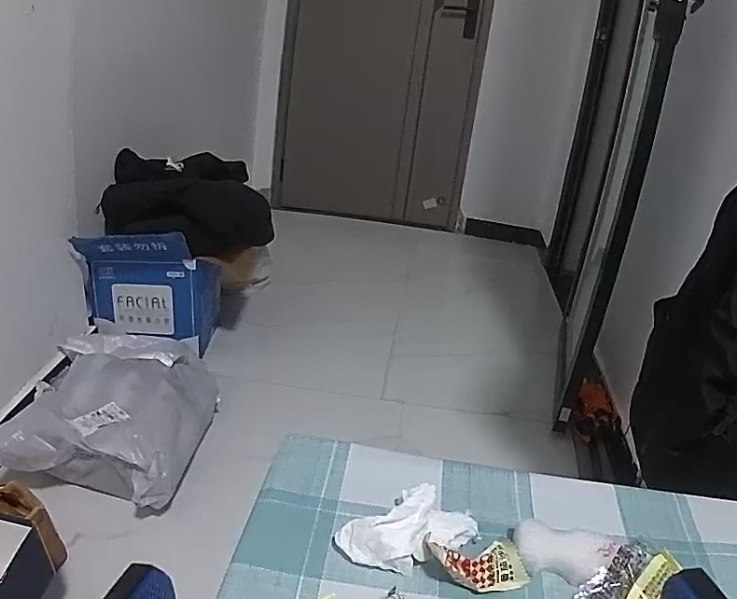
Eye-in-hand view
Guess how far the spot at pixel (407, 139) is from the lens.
239.2 cm or so.
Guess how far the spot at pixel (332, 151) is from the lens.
245.1 cm or so.
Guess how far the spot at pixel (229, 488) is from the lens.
94.5 cm or so.
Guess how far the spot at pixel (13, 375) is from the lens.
97.4 cm or so.
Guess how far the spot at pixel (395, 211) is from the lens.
251.4 cm or so.
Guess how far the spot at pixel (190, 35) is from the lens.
157.5 cm or so.
